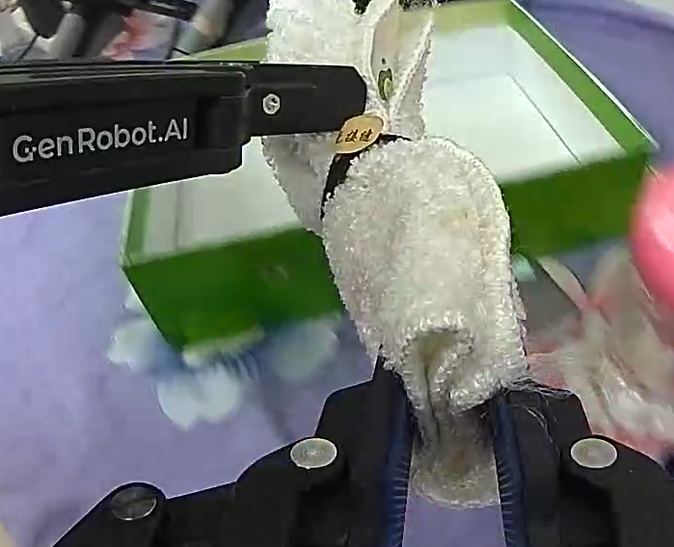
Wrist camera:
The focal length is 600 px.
> Of the surface at 568,539 and the surface at 325,379, which sits deeper in the scene?
A) the surface at 325,379
B) the surface at 568,539
A)
> From the camera, how far is the surface at 47,410?
A) 18.4 inches
B) 12.1 inches
B)
> What's the camera's distance to the surface at 211,299?
A) 46.6 inches
B) 11.9 inches
C) 23.6 inches
D) 92.2 inches
B)
> Depth comparison between the surface at 337,15 and the surface at 309,364: which is farther?
A) the surface at 337,15
B) the surface at 309,364
B)
> Now find how far the surface at 325,379 is from the surface at 211,299.
A) 2.8 inches
B) 4.5 inches
A)
> What depth would a depth sensor at the camera report for the surface at 0,379?
A) 12.8 inches
B) 25.3 inches
A)
> Roughly how far is the surface at 309,364 from the surface at 568,539 in the actual scene?
A) 16.9 inches
B) 9.7 inches
B)
